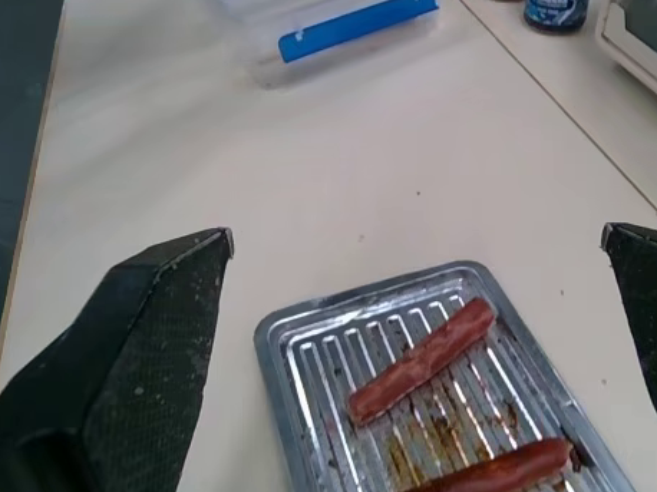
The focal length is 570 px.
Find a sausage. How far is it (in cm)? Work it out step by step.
Position in the image: (433, 355)
Endpoints: (352, 417), (489, 309)
Span in the image = sqrt((489 - 352)^2 + (417 - 309)^2) = 174 px
Physical span: about 8.8 cm
Depth = focal length * physical span / span in the image = 570 * 8.8 / 174 = 28.8 cm
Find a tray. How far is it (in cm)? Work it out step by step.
Position in the image: (499, 399)
Endpoints: (289, 466), (572, 398)
Span in the image = sqrt((572 - 289)^2 + (466 - 398)^2) = 291 px
Physical span: about 13.5 cm
Depth = focal length * physical span / span in the image = 570 * 13.5 / 291 = 26.4 cm
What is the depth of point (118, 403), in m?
0.061
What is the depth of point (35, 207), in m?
0.376
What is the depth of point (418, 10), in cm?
48.9
